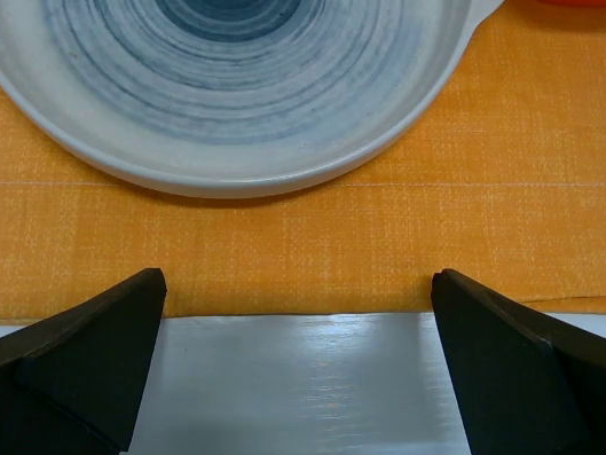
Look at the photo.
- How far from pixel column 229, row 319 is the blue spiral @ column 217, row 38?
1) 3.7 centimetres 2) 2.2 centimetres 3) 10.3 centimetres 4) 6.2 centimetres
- 3
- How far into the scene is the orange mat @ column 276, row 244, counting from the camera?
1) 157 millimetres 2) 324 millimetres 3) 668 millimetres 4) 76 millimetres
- 1
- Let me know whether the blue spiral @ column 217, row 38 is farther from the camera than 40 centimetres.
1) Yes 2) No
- 2
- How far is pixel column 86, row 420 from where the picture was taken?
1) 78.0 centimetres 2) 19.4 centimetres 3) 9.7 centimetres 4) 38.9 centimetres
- 3
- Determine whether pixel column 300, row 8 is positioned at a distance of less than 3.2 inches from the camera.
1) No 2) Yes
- 1
